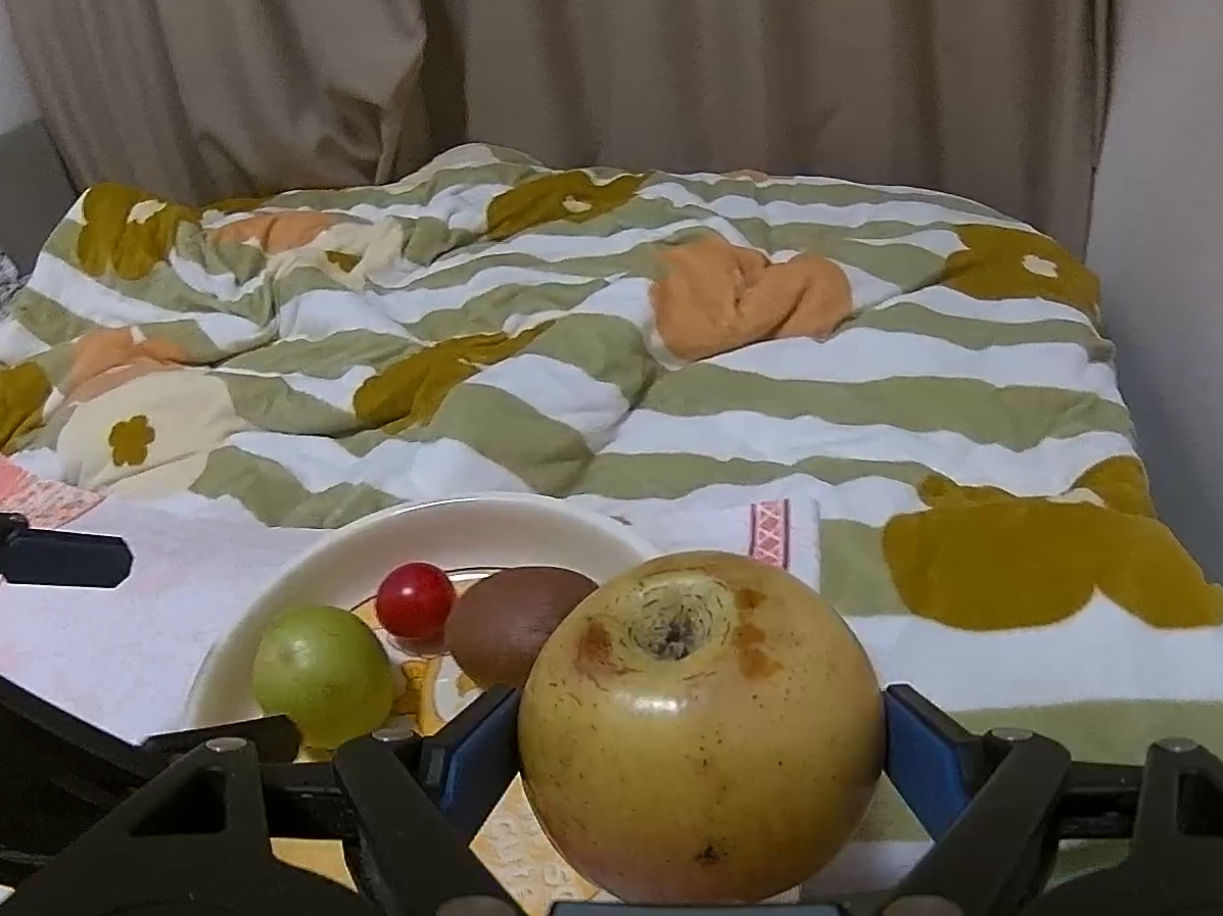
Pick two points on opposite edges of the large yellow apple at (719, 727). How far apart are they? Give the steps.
Actual span ≈ 6.0 cm
Edges: (519, 727), (885, 727)
Span in the image = 885 - 519 = 366 px
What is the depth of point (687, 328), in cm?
75.9
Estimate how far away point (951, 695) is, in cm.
39.1
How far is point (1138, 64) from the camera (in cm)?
78.2
